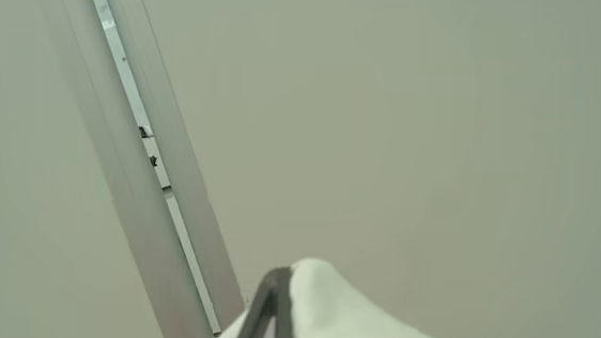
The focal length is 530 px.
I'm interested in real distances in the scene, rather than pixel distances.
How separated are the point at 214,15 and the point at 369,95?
0.481ft

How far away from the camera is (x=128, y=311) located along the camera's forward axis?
0.473 metres

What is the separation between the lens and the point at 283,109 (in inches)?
17.93

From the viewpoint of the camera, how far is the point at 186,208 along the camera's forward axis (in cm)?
47.0

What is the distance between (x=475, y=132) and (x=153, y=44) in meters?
0.277

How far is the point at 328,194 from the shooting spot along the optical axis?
45.2cm

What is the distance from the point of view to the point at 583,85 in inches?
16.47

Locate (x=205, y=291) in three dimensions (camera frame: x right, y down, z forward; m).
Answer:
(-0.086, 0.112, 0.472)

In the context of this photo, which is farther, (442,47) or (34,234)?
(34,234)

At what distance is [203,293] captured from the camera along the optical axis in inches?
18.58

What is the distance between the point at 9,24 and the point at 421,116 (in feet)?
1.213

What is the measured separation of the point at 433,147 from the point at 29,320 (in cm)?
40.9

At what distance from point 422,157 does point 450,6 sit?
0.384ft

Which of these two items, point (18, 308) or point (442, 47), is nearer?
point (442, 47)

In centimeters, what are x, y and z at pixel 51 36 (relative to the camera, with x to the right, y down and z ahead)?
(-21.6, -11.4, 46.8)

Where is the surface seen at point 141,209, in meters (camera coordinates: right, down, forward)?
(-0.142, 0.036, 0.470)

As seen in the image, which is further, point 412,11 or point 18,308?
point 18,308

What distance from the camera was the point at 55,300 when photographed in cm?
48.4

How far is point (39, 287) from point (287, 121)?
0.285 m

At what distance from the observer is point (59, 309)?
484mm

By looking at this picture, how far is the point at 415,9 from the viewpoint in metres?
0.437
